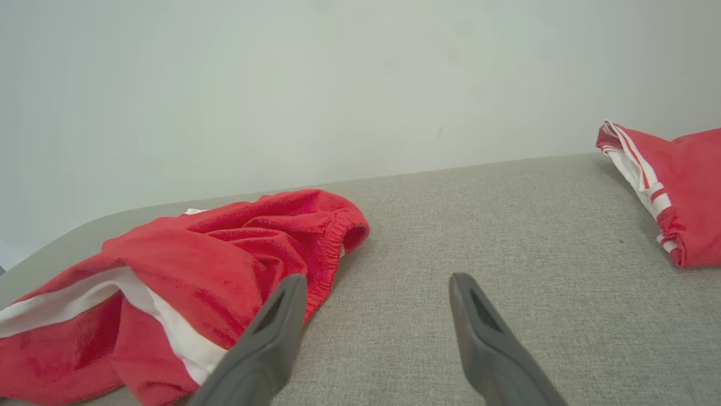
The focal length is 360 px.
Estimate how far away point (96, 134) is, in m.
0.676
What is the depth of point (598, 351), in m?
0.179
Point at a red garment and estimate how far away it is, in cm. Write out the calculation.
Location: (134, 321)
Endpoints: (6, 396), (353, 204)
Size in pixels = √((353 − 6)² + (396 − 204)²) = 397 px
Real size ≈ 25.2 cm
Distance = focal length × real size ÷ size in pixels = 360 × 25.2 ÷ 397 = 22.9 cm
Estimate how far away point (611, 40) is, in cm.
45.8
